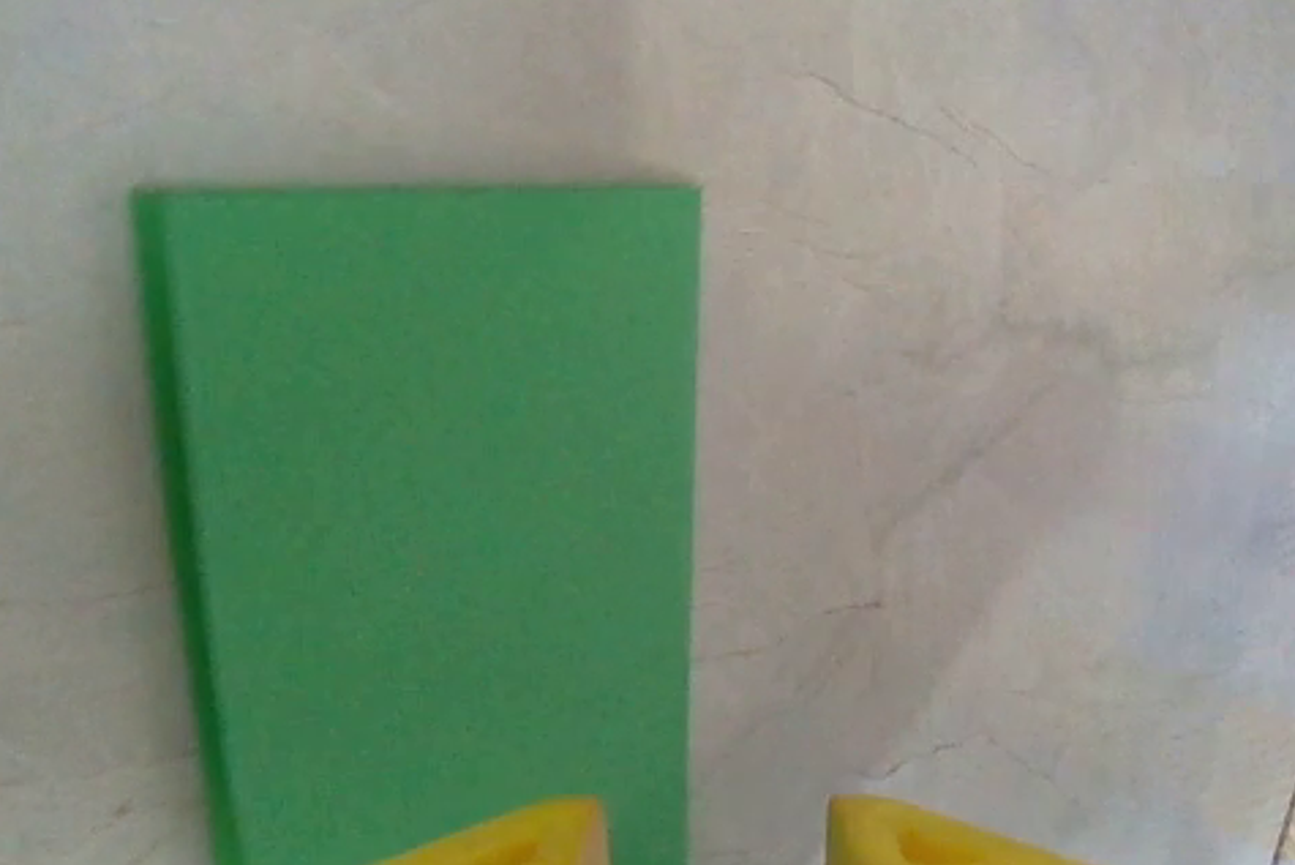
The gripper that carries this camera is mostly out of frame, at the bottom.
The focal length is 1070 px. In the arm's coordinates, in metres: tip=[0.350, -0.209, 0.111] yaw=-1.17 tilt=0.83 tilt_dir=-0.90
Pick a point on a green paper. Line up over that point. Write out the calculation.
Green paper: at (423, 391)
Where the gripper would land: (260, 587)
Gap right in the image ~ 0.027 m
Gap up in the image ~ 0.025 m
Image right, in the arm's axes = (cos(yaw), sin(yaw)) = (cos(-1.17), sin(-1.17)) = (0.390, -0.921)
Image up, in the arm's axes = (-sin(yaw), cos(yaw)) = (0.921, 0.390)
Move = gap right * image right + gap up * image up = 0.027 * (0.390, -0.921) + 0.025 * (0.921, 0.390) = (0.034, -0.015) m
New position = tip + move = (0.350, -0.209) + (0.034, -0.015) = (0.384, -0.224) m
Length of the move = sqrt(0.034**2 + (-0.015)**2) = 0.037 m
Lined up to begin with (within 0.02 m)? 0.037 >= 0.02, so no
